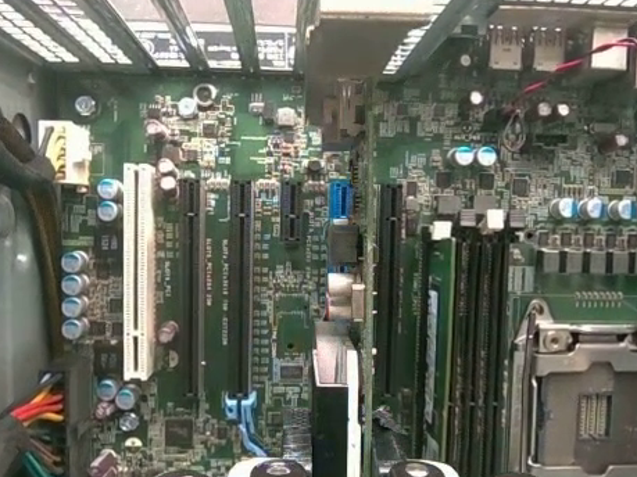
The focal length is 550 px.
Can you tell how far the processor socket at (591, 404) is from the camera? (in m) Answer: About 0.239 m.
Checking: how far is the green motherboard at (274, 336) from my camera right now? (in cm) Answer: About 23.1 cm.
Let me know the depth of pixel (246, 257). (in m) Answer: About 0.227 m.
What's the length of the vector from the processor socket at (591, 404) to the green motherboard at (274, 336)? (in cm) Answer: About 14.4 cm.
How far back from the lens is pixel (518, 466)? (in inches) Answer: About 9.3 in.
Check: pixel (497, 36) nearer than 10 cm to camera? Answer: Nope.
